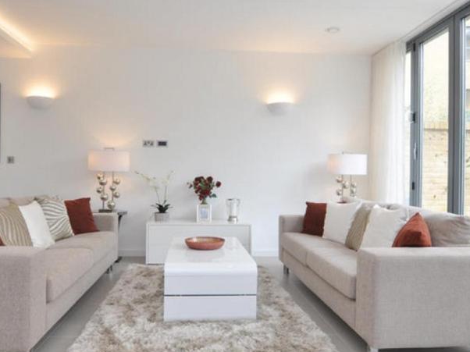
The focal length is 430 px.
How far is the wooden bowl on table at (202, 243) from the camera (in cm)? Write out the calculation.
Opposite edges: (184, 243), (224, 243)
True size ≈ 30.7 cm
Apparent size = 224 − 184 = 40 px
Depth = focal length × true size / apparent size = 430 × 30.7 / 40 = 330.0 cm
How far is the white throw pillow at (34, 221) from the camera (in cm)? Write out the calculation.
Opposite edges: (28, 203), (45, 248)
True size ≈ 37.4 cm
Apparent size = √((45 − 28)² + (248 − 203)²) = 48 px
Depth = focal length × true size / apparent size = 430 × 37.4 / 48 = 335.0 cm
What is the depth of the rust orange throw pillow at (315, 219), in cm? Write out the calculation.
Opposite edges: (317, 202), (311, 235)
True size ≈ 33.5 cm
Apparent size = √((317 − 311)² + (235 − 202)²) = 34 px
Depth = focal length × true size / apparent size = 430 × 33.5 / 34 = 423.7 cm
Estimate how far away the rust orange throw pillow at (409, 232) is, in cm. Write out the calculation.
Opposite edges: (392, 243), (431, 243)
True size ≈ 23.6 cm
Apparent size = 431 − 392 = 39 px
Depth = focal length × true size / apparent size = 430 × 23.6 / 39 = 260.2 cm
